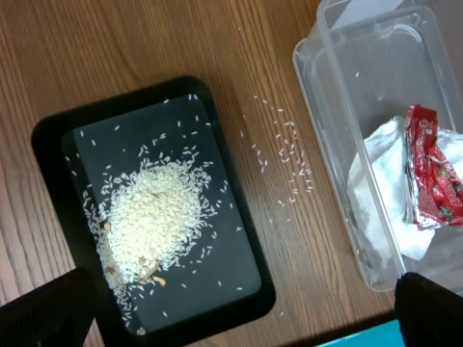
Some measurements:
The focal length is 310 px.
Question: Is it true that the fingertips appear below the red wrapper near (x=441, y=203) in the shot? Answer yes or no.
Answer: yes

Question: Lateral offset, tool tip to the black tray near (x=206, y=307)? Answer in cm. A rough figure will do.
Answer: left 5

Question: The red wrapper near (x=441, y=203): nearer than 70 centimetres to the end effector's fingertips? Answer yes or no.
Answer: yes

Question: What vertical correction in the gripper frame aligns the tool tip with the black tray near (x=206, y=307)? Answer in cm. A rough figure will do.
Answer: down 23

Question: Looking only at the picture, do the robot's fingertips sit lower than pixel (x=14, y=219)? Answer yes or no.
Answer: yes

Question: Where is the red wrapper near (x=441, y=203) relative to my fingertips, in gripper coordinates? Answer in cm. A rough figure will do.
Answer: right 21; down 10; forward 21

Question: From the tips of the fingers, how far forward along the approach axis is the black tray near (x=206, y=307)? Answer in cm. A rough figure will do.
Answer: 19

